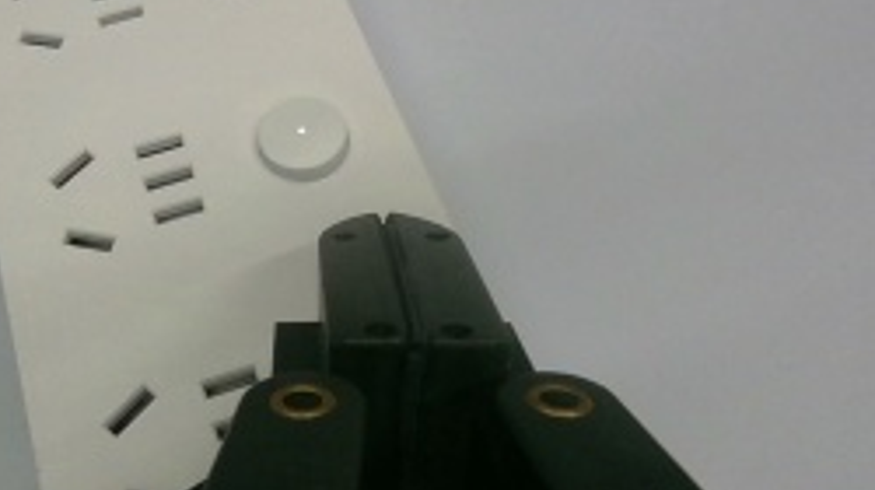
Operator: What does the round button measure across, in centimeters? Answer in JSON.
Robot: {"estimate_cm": 1.6}
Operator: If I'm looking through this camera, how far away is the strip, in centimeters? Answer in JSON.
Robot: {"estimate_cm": 13.3}
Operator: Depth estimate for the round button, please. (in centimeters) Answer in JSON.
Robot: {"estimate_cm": 12.6}
